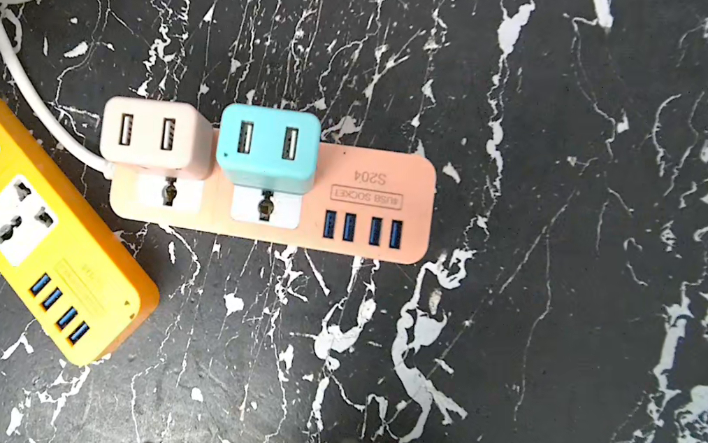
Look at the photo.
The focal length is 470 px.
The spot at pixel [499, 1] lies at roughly 0.277 m from the camera.
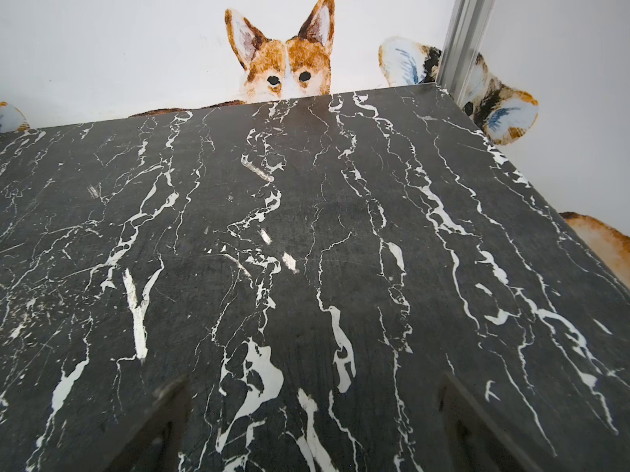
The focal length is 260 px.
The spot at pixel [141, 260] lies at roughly 0.229 m from the camera.
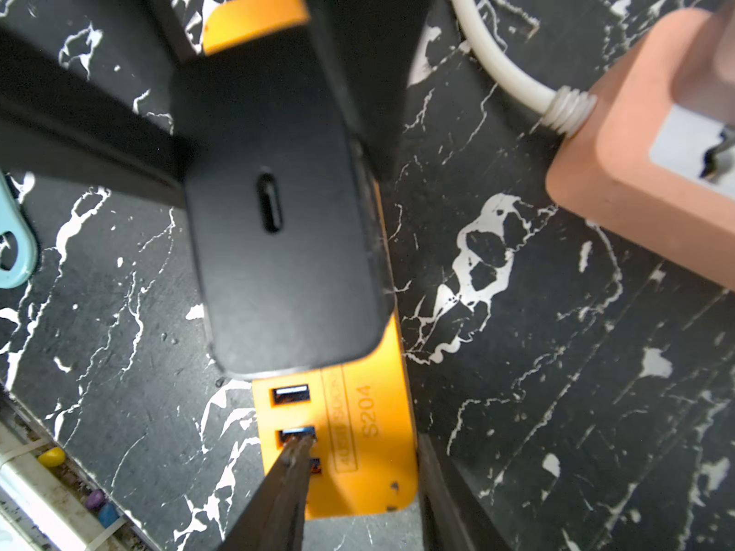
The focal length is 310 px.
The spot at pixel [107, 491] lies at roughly 0.135 m from the camera.
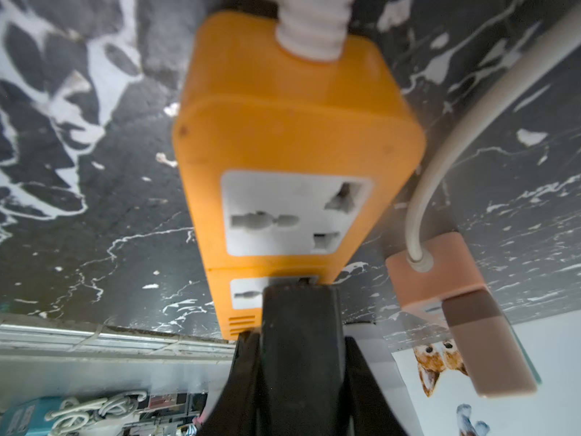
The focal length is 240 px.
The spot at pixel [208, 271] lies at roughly 0.084 m from the camera.
